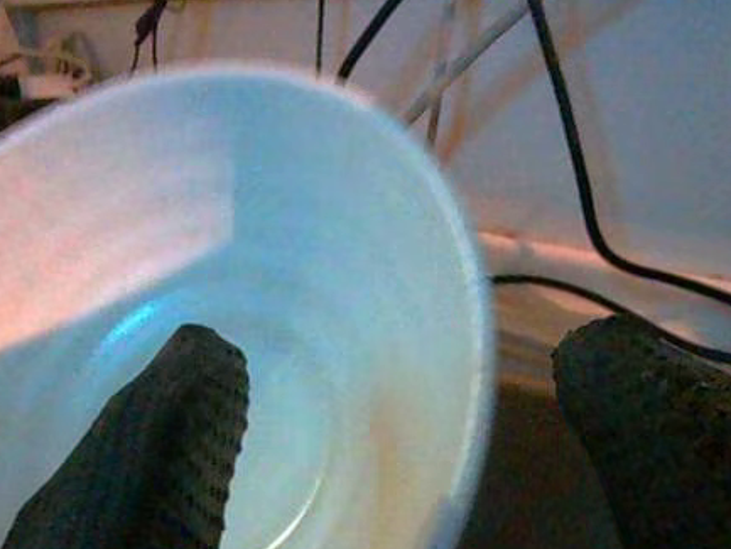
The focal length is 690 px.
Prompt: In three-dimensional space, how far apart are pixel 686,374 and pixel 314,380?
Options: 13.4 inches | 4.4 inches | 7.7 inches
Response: 4.4 inches

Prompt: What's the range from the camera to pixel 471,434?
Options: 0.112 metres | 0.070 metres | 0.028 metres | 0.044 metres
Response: 0.112 metres

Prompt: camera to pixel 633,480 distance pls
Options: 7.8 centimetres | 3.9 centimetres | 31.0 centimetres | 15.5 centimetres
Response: 7.8 centimetres

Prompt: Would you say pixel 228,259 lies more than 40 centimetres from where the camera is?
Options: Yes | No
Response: No

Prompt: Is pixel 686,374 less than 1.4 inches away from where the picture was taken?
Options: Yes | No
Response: No

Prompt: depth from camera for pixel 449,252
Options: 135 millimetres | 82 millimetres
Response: 135 millimetres

